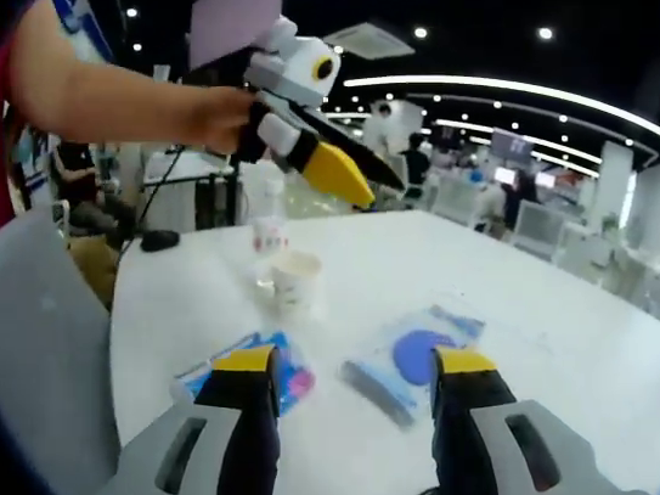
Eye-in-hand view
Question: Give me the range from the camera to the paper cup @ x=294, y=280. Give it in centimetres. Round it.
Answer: 33 cm.

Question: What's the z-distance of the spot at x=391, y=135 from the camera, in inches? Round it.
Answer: 133 in.

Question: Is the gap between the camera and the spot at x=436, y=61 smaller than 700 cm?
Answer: Yes.

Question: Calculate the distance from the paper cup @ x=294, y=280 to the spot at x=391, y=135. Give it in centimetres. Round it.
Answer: 359 cm.

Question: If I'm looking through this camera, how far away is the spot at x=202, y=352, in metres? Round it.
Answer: 0.27 m.

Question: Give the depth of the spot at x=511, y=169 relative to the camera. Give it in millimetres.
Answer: 2543 mm.

